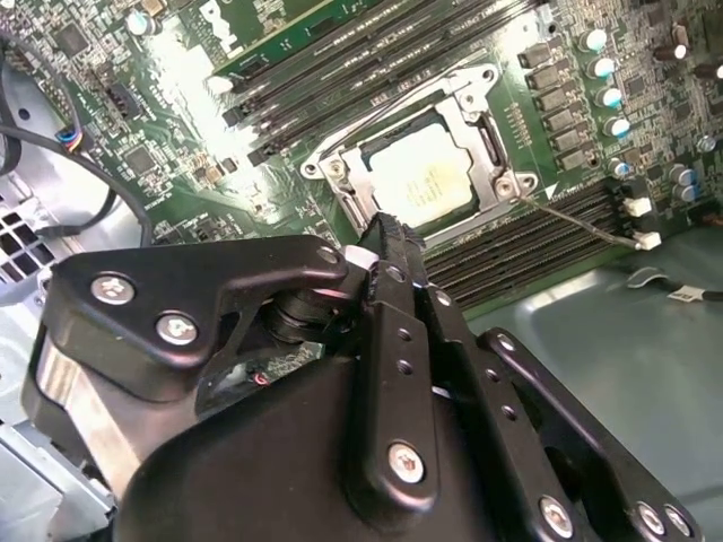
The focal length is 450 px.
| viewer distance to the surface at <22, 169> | 24.3 centimeters |
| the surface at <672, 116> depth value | 20.9 centimeters |
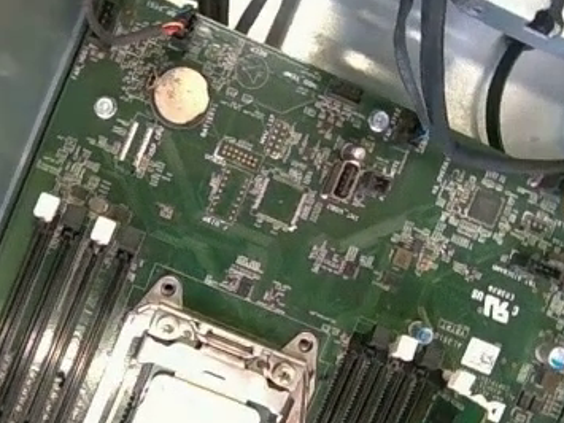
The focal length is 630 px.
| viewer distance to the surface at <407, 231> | 24.6 centimeters |
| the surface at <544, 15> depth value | 16.5 centimeters |
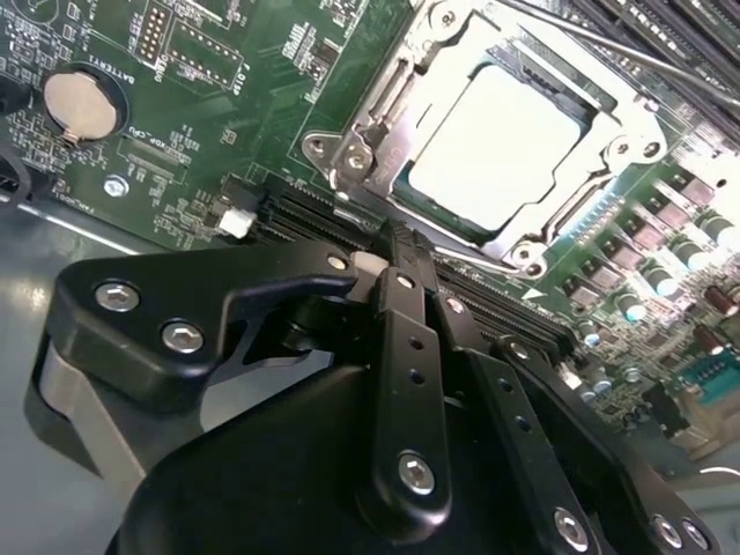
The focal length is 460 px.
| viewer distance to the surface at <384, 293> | 11.0 centimeters |
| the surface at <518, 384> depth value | 9.6 centimeters |
